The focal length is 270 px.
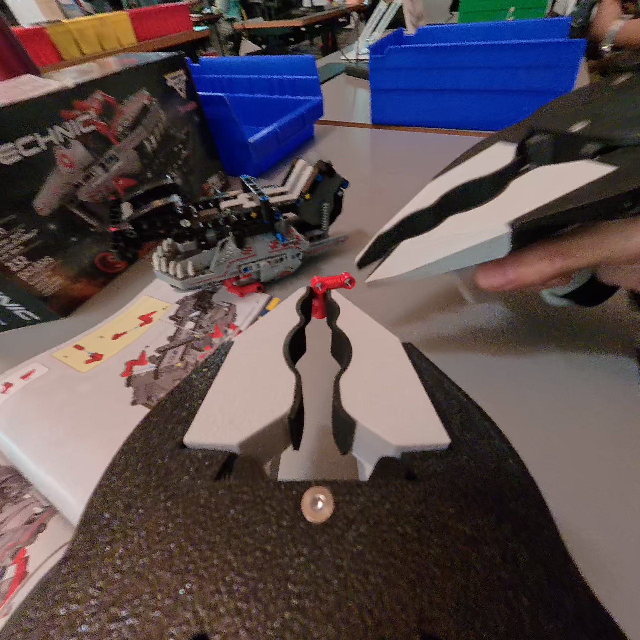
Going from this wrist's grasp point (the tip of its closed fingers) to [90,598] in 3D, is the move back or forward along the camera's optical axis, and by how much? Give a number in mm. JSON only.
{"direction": "back", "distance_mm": 113}

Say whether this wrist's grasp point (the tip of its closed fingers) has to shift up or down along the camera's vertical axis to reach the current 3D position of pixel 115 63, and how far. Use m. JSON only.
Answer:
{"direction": "up", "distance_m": 0.238}

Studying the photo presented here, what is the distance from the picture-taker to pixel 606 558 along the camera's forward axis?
0.123 m

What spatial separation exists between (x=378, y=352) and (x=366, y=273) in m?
0.172

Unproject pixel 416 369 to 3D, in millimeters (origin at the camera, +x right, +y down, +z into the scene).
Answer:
(31, 16, 85)

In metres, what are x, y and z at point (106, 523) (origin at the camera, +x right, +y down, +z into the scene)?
(-0.040, 0.038, 0.050)

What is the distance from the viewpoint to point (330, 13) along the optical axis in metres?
2.413

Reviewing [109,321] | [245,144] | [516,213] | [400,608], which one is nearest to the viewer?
[400,608]

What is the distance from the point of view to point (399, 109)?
459 millimetres

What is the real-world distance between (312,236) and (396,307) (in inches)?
3.89

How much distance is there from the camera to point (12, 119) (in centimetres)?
18.9

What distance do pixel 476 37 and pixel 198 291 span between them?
0.673 m

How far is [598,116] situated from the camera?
0.118 metres

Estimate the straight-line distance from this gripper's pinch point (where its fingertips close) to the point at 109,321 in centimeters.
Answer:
20.9

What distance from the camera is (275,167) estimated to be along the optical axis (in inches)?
16.48

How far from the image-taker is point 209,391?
0.077 metres

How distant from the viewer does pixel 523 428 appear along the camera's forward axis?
16.0 centimetres

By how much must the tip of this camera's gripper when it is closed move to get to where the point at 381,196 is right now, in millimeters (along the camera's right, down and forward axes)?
(78, -142, 186)

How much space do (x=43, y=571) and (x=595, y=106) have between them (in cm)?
34.3

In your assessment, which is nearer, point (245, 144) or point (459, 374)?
point (459, 374)

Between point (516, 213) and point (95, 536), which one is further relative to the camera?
point (516, 213)

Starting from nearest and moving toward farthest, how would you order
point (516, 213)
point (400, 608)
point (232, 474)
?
point (400, 608) < point (232, 474) < point (516, 213)

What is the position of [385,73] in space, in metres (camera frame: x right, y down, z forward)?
(0.104, -0.392, 0.427)

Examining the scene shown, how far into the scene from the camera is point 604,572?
0.396 ft

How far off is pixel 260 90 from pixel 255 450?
0.618 metres

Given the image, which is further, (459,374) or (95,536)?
(459,374)

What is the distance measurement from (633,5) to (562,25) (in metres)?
0.756
